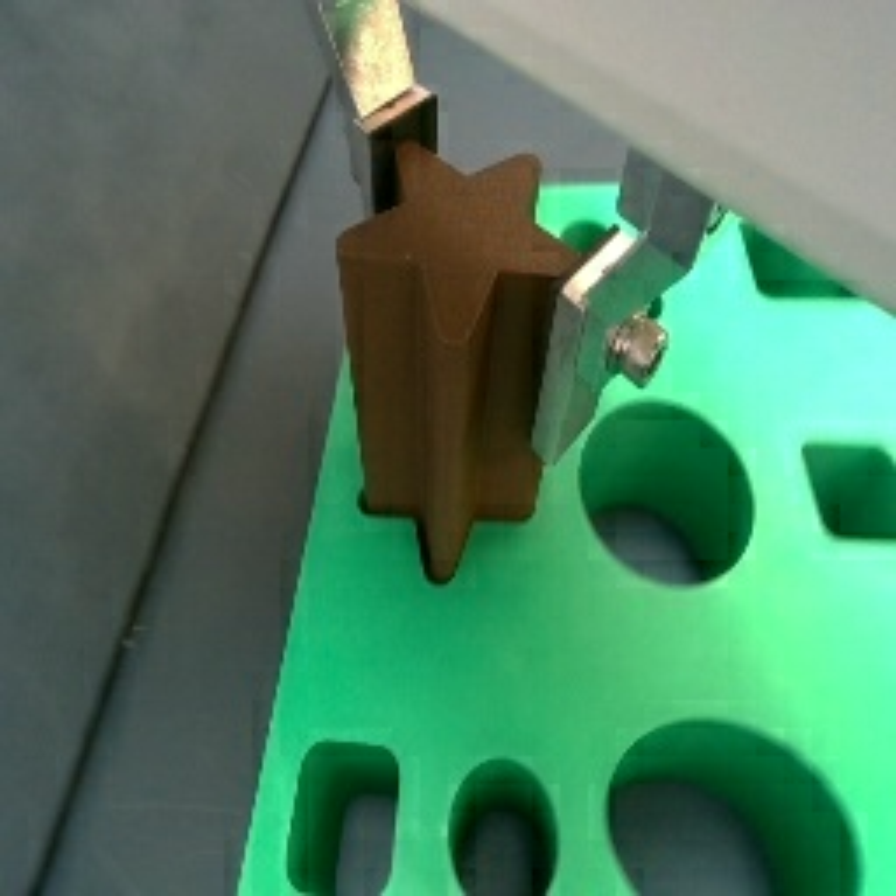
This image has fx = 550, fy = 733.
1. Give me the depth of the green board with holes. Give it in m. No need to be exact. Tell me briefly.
It's 0.14 metres away.
